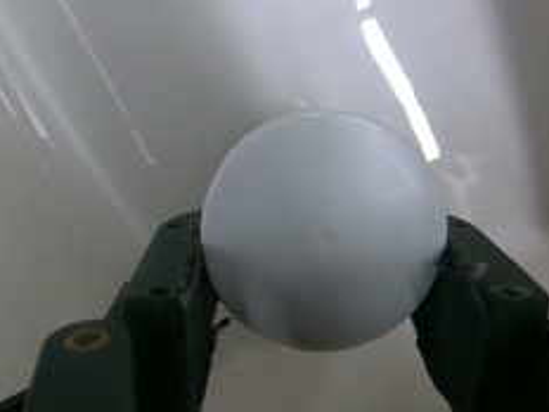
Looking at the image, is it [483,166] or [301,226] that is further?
[483,166]

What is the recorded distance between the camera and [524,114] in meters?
0.146

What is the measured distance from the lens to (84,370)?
0.205 feet

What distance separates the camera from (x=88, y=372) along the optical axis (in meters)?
0.062

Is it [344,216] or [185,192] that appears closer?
[344,216]

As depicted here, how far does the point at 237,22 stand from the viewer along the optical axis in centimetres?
13.6

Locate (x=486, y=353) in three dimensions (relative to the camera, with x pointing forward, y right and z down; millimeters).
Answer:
(73, 30, 21)

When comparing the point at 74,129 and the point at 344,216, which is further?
the point at 74,129

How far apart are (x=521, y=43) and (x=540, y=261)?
6.4 centimetres

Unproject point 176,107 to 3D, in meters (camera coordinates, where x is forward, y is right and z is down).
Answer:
(0.142, -0.027, -0.027)

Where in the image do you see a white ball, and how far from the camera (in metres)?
(323, 230), 0.086 metres

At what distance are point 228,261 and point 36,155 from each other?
83 mm

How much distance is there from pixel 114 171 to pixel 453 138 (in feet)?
0.316

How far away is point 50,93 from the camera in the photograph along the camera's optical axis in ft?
0.457

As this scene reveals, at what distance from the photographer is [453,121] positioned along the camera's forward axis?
0.478 feet

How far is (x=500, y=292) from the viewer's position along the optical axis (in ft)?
0.241

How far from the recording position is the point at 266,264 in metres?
0.088

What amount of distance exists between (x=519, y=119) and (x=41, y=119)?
5.24 inches
